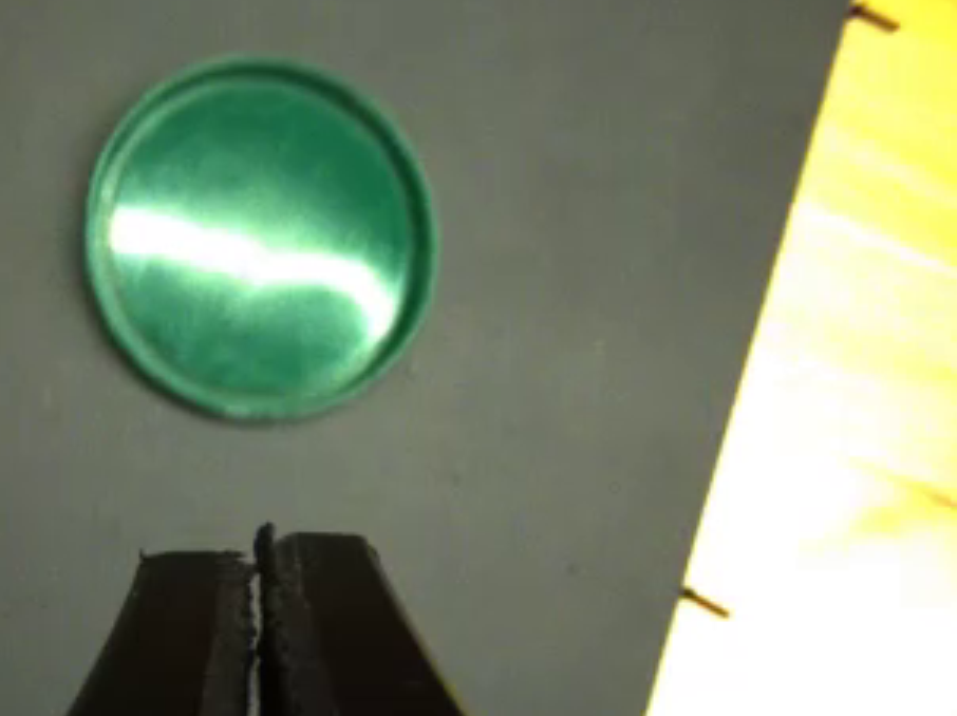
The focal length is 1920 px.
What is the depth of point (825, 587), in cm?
41.6
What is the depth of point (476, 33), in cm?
42.3
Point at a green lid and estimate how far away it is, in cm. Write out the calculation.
Position in the image: (258, 207)
Edge pixels: (261, 61), (261, 416)
Apparent span = 416 - 61 = 355 px
Actual span ~ 7.4 cm
Distance = focal length * actual span / apparent span = 1920 * 7.4 / 355 = 40.0 cm
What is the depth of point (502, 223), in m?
0.41
